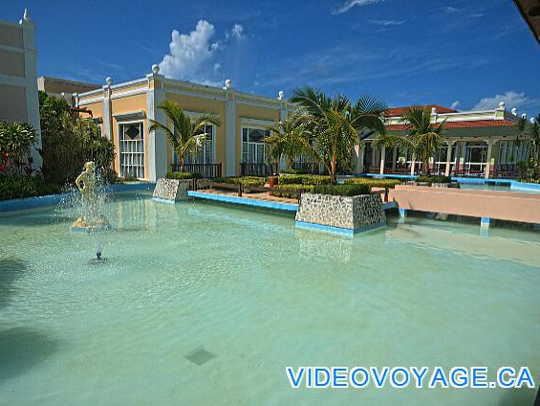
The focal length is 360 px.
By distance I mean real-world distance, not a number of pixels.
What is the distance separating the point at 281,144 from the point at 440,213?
6.05 meters

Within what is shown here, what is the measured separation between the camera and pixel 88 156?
17.9 m

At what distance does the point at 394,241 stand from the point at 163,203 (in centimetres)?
952

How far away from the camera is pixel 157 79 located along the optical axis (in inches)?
700

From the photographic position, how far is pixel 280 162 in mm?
24358

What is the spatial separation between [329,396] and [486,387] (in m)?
1.54

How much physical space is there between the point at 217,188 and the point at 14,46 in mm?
10041

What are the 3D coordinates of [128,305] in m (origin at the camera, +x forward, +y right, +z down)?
(4.83, -1.93, 1.40)

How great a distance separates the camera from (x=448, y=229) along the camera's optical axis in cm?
1055

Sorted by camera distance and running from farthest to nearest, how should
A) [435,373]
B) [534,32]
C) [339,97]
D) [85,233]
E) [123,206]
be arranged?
[123,206], [339,97], [85,233], [435,373], [534,32]

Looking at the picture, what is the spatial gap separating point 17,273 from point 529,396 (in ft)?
23.5

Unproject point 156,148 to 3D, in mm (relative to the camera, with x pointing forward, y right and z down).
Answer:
(18452, -5925, -2811)

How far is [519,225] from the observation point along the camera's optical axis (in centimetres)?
1117

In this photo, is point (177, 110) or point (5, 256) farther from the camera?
point (177, 110)

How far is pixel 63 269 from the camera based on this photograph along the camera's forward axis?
20.3ft

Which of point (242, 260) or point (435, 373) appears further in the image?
point (242, 260)

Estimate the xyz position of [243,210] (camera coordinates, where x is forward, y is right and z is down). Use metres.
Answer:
(13.51, -1.02, 0.27)

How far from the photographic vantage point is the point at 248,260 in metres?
7.04

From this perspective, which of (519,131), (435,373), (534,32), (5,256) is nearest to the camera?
(534,32)

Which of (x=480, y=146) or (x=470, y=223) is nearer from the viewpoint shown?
(x=470, y=223)

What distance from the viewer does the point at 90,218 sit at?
9803mm

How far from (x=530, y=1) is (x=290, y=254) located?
587 centimetres

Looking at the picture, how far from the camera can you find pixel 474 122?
27513 millimetres
